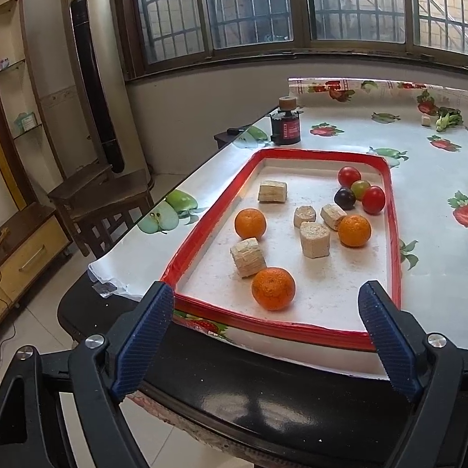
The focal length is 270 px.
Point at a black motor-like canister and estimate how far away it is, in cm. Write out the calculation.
Position in the image: (285, 120)
Endpoints: (271, 121), (299, 120)
Span in pixels = √((299 - 271)² + (121 - 120)²) = 28 px
Physical span ≈ 5.5 cm
Depth = focal length · physical span / span in pixels = 270 · 5.5 / 28 = 53.0 cm
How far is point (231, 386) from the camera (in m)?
0.168
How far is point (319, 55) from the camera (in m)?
1.317
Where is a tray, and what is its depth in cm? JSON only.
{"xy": [322, 314], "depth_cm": 21.7}
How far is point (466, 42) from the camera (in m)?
1.074
